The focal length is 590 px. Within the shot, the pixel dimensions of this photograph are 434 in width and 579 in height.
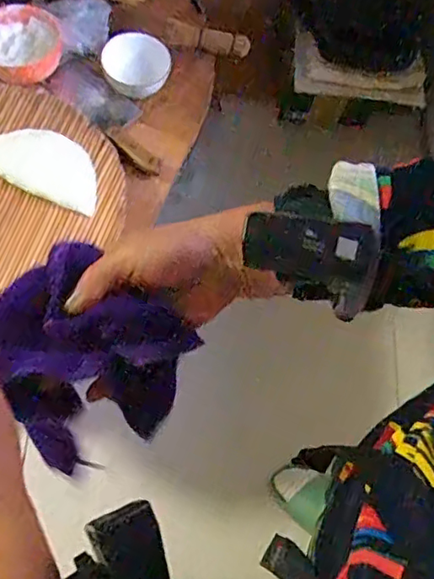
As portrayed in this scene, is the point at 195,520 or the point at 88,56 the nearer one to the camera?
the point at 88,56

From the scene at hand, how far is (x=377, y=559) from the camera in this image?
0.306 metres

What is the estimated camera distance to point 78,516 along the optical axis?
1.190 m

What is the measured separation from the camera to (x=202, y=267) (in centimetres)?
37.2

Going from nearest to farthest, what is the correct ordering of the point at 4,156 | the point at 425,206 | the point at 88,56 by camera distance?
the point at 425,206 < the point at 4,156 < the point at 88,56

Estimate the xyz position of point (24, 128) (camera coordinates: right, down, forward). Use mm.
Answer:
(-326, -274, 984)

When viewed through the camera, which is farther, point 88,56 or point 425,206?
point 88,56

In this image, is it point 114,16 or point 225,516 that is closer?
point 114,16

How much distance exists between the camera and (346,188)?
13.93 inches

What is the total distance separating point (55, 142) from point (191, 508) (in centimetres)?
82.1

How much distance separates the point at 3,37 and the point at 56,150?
27.7 cm

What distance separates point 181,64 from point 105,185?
1.005 feet

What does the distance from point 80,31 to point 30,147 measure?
243 millimetres

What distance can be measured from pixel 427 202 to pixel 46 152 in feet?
2.532

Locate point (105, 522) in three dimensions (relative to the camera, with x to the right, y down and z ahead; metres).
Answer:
(-0.052, 0.109, 0.280)

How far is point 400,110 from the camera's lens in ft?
4.094

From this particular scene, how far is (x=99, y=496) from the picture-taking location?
1.233m

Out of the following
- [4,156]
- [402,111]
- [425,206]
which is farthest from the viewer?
[402,111]

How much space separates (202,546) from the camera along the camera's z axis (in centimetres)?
127.4

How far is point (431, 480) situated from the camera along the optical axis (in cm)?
30.0

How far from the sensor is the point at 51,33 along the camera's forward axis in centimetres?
100.9

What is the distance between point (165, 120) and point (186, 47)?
0.456 feet

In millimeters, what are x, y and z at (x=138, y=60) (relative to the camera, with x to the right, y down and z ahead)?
(-144, -421, 1057)
